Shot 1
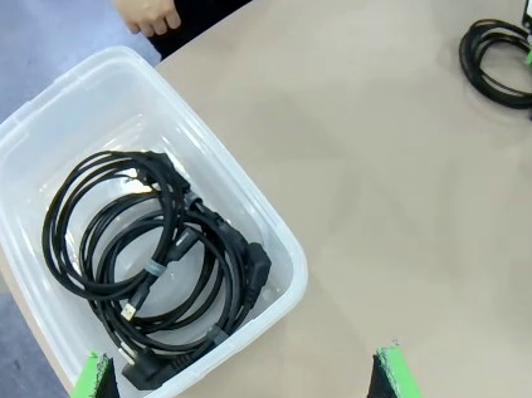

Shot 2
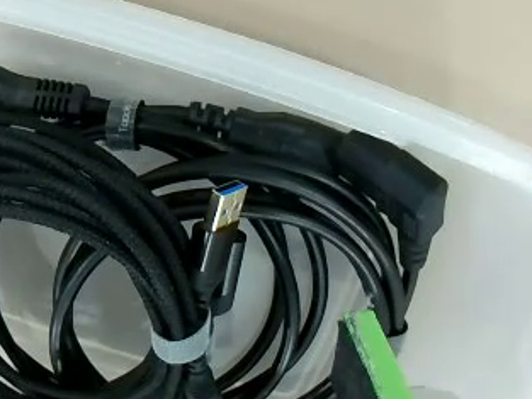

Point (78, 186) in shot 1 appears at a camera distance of 44.4 cm.
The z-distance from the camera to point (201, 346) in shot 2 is 21.0 cm.
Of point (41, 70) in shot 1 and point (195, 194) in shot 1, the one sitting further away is point (41, 70) in shot 1.
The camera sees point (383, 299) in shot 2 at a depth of 23.9 cm.
